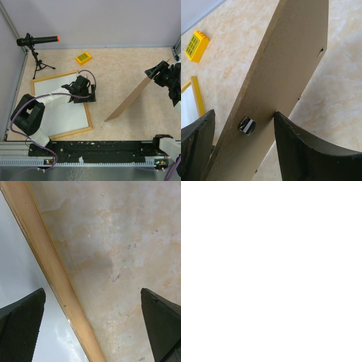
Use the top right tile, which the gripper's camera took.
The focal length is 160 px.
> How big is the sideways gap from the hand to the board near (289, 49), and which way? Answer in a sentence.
I need to move sideways to line up with the board near (289, 49), and the move is 3.5cm to the right.
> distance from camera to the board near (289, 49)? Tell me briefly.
Measured from the camera, the board near (289, 49) is 12.5cm away.
